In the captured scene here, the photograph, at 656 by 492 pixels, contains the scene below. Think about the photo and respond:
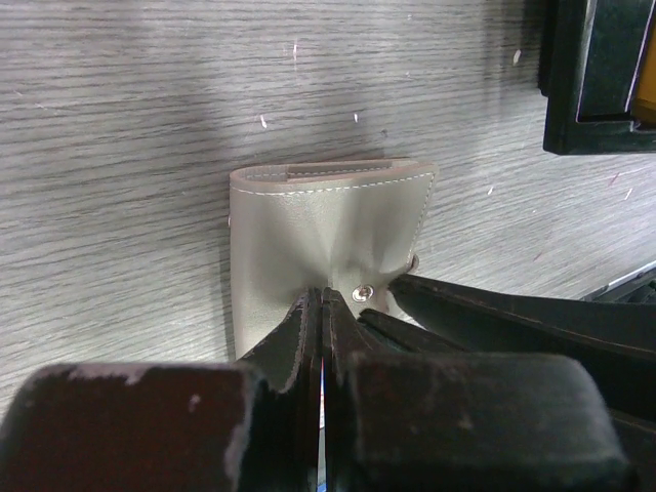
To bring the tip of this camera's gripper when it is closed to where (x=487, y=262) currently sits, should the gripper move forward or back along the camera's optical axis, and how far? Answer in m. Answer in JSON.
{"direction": "forward", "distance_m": 0.083}

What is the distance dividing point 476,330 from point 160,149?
0.113m

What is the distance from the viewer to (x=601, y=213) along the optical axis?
0.277 metres

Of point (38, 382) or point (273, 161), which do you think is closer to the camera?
point (38, 382)

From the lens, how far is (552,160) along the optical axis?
21.6 cm

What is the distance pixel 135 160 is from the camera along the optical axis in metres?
0.112

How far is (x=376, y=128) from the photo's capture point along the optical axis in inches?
5.83

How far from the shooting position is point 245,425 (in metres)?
0.032

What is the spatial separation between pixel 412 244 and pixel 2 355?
0.456 ft

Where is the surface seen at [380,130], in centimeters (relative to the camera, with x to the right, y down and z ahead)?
(1.9, -4.4, 14.9)

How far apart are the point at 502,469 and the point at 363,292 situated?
0.127 meters

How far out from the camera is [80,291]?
121mm

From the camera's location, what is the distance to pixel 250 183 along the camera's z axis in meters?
0.118

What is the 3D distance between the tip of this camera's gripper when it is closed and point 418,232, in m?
0.045

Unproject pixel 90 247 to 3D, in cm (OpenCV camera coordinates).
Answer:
(-7.0, 0.0, 11.7)

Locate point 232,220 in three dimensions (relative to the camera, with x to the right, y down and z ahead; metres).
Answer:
(-0.031, -0.009, 0.129)

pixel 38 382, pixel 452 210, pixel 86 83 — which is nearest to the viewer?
pixel 38 382

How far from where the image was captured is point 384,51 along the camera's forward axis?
5.30 inches

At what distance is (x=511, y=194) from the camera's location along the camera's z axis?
0.211 metres

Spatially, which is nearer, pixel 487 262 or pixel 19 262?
pixel 19 262

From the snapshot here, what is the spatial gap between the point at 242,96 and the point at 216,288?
6.7 centimetres

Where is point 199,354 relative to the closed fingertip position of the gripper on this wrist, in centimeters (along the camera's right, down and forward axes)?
(-4.7, 2.3, 0.7)

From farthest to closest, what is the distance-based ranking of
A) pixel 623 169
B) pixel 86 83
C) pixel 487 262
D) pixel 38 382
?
1. pixel 623 169
2. pixel 487 262
3. pixel 86 83
4. pixel 38 382

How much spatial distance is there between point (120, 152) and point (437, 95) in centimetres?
11.4

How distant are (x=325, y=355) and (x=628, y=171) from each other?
281 mm

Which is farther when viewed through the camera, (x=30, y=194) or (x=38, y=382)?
(x=30, y=194)

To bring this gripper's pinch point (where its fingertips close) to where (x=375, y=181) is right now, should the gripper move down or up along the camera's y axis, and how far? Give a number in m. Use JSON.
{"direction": "up", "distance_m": 0.040}
